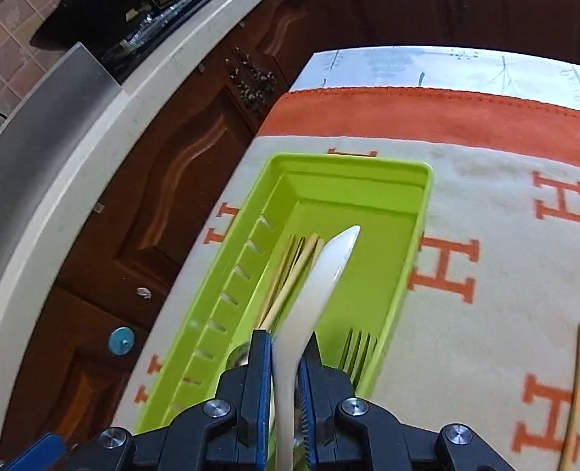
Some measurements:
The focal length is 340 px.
How far is it from the forks at (x=358, y=351) over to the surface at (x=71, y=113) in millimeters? Answer in a sentence.
Taking depth into account, the forks at (x=358, y=351) and the surface at (x=71, y=113) are 380 mm apart.
Where along the depth axis is the forks at (x=358, y=351), counting from the camera in millimeters? Answer in a sentence.
Measured from the camera, the forks at (x=358, y=351) are 190 mm away.
In this picture, how far from the camera is the surface at (x=424, y=310) in millimeters? Answer in a sentence.
Looking through the camera, the surface at (x=424, y=310) is about 190 mm away.
Distance of the white ceramic spoon at (x=322, y=290) from the lens in millimeters? Answer in a sentence.
The range from the camera to the white ceramic spoon at (x=322, y=290) is 112 mm.
Any idea how far the surface at (x=396, y=373) is from the white ceramic spoon at (x=322, y=290) in millimeters? Answer in a sentence.
The Euclidean distance from the surface at (x=396, y=373) to the white ceramic spoon at (x=322, y=290) measures 103 mm.
The surface at (x=396, y=373) — depth in millimeters? Answer in a sentence.
The photo places the surface at (x=396, y=373) at a depth of 177 mm.
What's the depth to the surface at (x=471, y=241) in millimeters? Answer in a sentence.
The camera sees the surface at (x=471, y=241) at a depth of 201 mm.
Could you estimate how far the surface at (x=71, y=113) is from the camera in millimeters? Answer in a sentence.
In camera coordinates, the surface at (x=71, y=113) has a depth of 311 mm.
